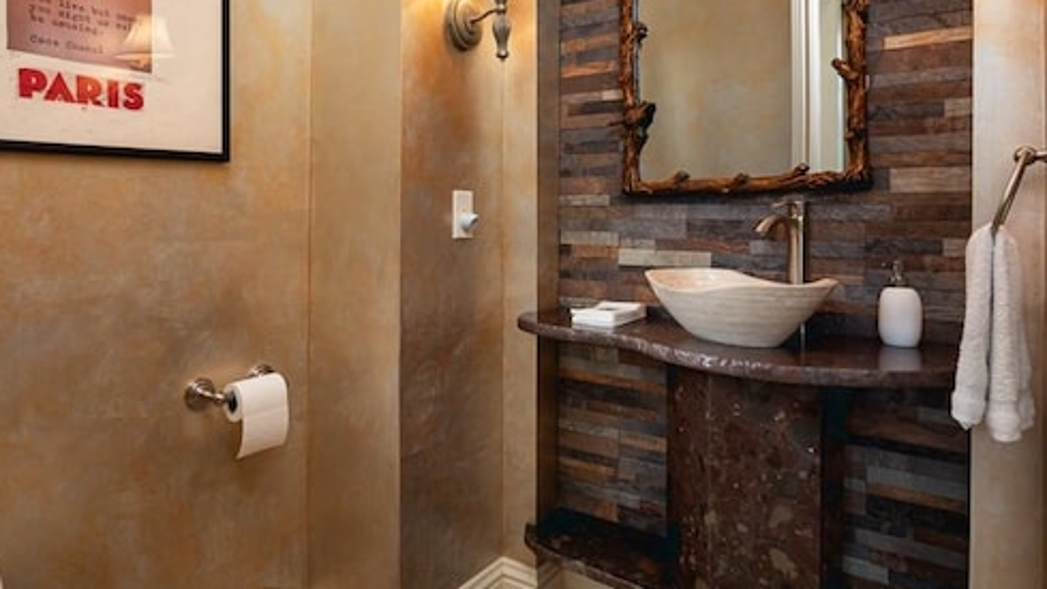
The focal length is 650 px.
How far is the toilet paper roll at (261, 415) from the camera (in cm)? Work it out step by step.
Edge pixels: (257, 374), (257, 454)
Real size ~ 19.2 cm
Apparent size = 454 - 374 = 80 px
Depth = focal length * real size / apparent size = 650 * 19.2 / 80 = 156.0 cm
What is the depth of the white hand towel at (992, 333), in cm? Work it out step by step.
Edge pixels: (1001, 225), (1001, 443)
Real size ~ 38.8 cm
Apparent size = 443 - 225 = 218 px
Depth = focal length * real size / apparent size = 650 * 38.8 / 218 = 115.7 cm
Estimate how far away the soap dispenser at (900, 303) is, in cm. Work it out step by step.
Edge pixels: (900, 258), (900, 348)
Real size ~ 19.9 cm
Apparent size = 348 - 258 = 90 px
Depth = focal length * real size / apparent size = 650 * 19.9 / 90 = 143.7 cm
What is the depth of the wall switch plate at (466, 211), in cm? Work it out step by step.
Edge pixels: (464, 189), (464, 238)
Real size ~ 13.9 cm
Apparent size = 238 - 189 = 49 px
Depth = focal length * real size / apparent size = 650 * 13.9 / 49 = 184.4 cm
